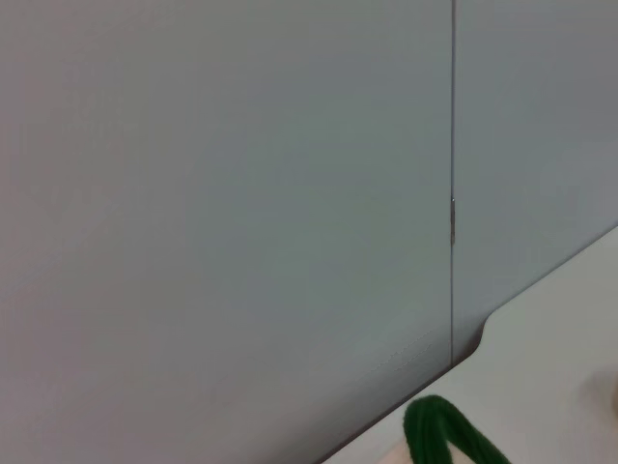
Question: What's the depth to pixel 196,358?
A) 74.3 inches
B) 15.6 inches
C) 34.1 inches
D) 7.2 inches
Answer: B) 15.6 inches

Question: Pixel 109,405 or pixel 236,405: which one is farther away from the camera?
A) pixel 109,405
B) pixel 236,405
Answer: B) pixel 236,405

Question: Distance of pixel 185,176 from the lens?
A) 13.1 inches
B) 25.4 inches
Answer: A) 13.1 inches

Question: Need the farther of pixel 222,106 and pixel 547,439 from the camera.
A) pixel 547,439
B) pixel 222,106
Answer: A) pixel 547,439

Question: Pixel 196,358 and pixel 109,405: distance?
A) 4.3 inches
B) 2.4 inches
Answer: B) 2.4 inches

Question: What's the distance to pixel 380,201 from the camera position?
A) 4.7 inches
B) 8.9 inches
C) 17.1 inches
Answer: C) 17.1 inches

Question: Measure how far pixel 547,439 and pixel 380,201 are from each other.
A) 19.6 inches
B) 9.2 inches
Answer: B) 9.2 inches

